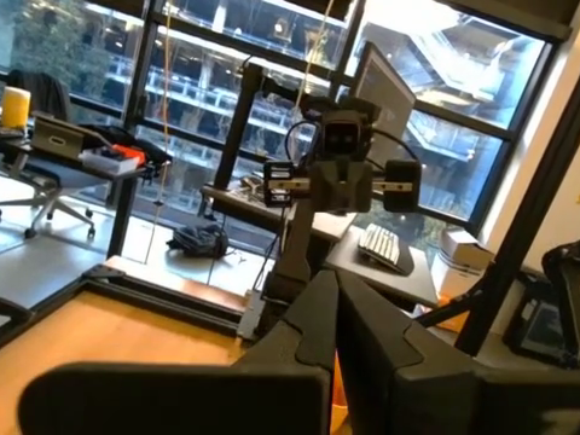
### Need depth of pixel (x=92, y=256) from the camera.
About 2749 mm.

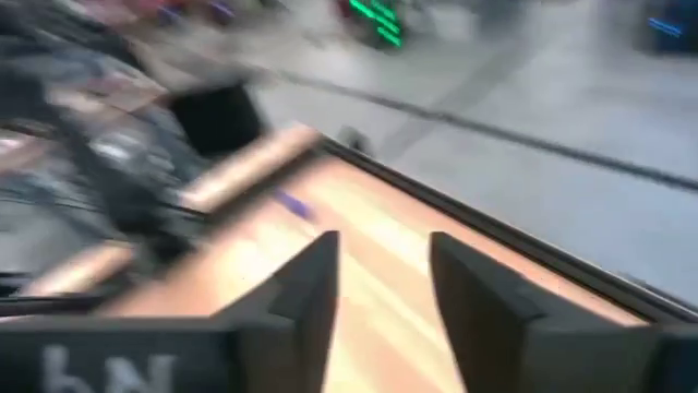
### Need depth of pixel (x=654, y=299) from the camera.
About 346 mm.

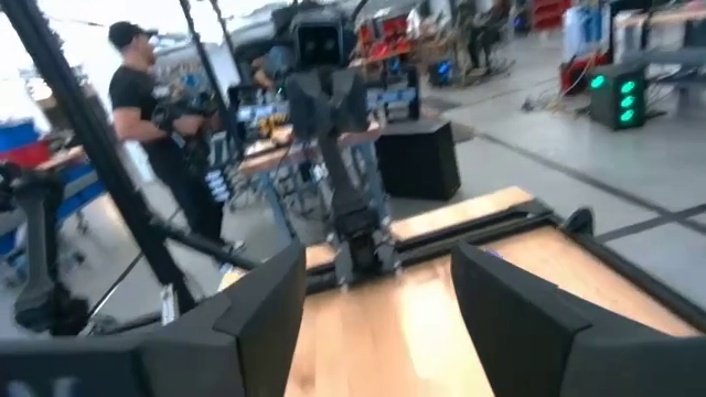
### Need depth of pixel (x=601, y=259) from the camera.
About 566 mm.

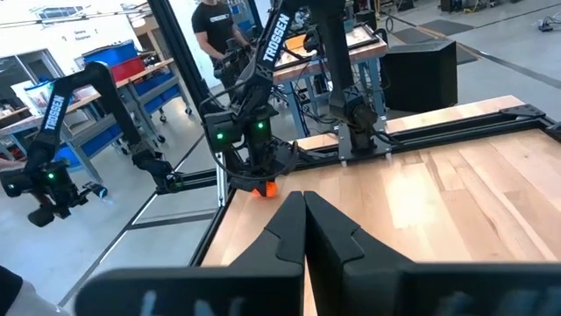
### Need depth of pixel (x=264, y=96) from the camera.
About 557 mm.

